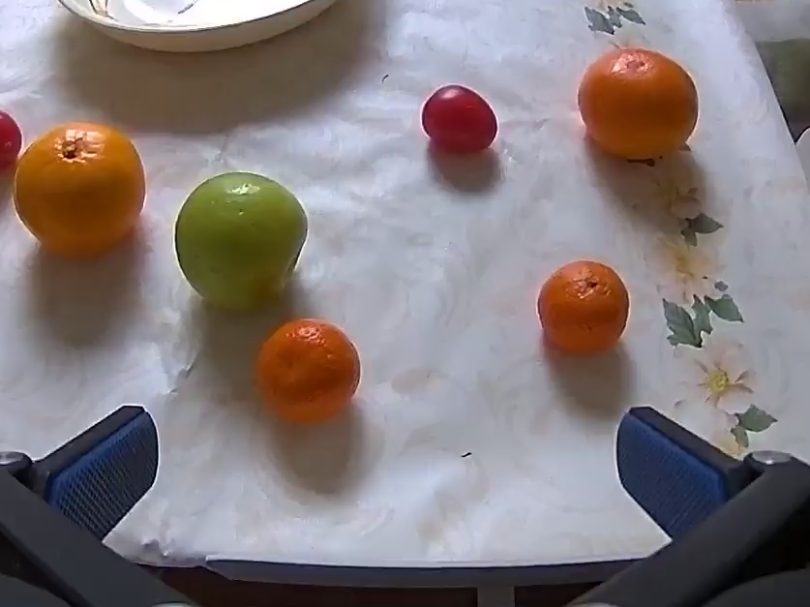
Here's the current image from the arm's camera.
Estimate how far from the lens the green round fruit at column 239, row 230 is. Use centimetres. 25.2 centimetres
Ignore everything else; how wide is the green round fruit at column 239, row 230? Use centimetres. 4.8 centimetres
